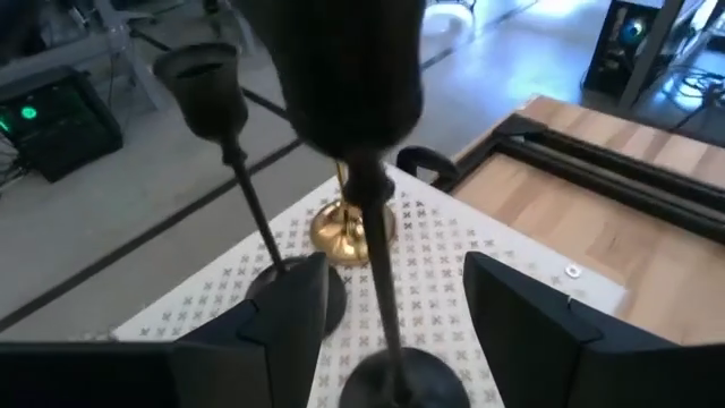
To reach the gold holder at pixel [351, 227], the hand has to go left.
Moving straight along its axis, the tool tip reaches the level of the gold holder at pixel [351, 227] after 6.2 in.
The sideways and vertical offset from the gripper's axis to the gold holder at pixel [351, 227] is 0.8 in left and 2.1 in down.
